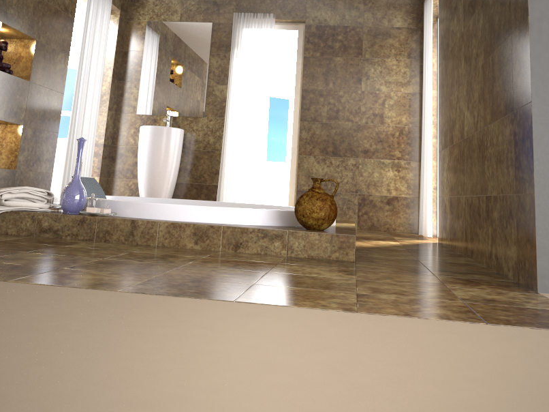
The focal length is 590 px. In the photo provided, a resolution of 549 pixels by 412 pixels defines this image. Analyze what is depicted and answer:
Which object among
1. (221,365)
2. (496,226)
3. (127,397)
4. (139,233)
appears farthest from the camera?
(139,233)

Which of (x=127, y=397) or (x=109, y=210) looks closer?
(x=127, y=397)

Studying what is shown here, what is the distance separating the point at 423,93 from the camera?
5.58 m

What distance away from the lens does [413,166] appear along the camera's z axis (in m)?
6.10

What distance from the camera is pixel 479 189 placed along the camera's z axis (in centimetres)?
329

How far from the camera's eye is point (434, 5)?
18.0 ft

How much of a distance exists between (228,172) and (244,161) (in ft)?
0.66

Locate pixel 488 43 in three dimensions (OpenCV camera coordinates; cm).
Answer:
(114, -84, 302)

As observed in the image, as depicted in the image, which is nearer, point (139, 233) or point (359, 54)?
point (139, 233)

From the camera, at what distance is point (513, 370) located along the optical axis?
120 centimetres

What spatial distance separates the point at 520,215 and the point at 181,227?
161 cm

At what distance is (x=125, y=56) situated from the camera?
6.49m

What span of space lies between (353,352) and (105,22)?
17.8 ft

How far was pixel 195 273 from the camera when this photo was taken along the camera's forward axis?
2212 mm

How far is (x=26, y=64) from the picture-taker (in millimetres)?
4730

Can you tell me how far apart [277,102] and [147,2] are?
16.0 meters

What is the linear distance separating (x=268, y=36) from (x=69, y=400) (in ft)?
18.9

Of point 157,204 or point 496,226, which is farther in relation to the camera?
point 157,204

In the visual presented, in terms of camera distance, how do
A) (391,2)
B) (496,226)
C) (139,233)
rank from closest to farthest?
(496,226), (139,233), (391,2)

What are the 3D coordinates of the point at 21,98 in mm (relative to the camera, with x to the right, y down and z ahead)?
(-2025, -842, 4650)

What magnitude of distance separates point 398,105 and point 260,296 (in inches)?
184

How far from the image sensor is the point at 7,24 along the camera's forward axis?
4303mm

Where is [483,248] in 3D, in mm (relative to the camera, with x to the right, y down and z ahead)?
(1096, 212, 3216)
